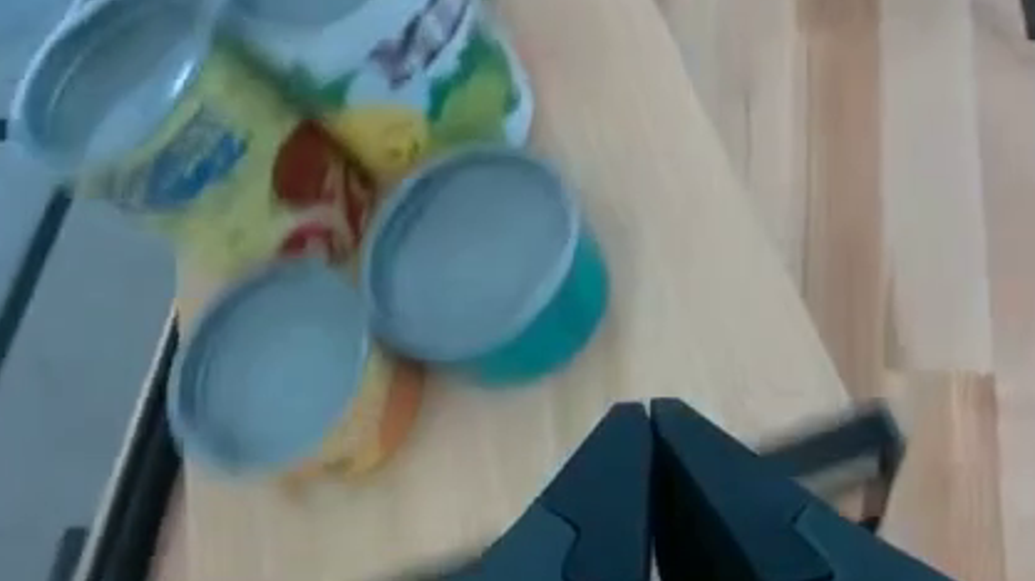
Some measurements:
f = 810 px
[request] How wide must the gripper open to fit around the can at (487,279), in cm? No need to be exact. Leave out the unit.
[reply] 6
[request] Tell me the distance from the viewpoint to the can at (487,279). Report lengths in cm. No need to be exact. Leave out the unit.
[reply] 22
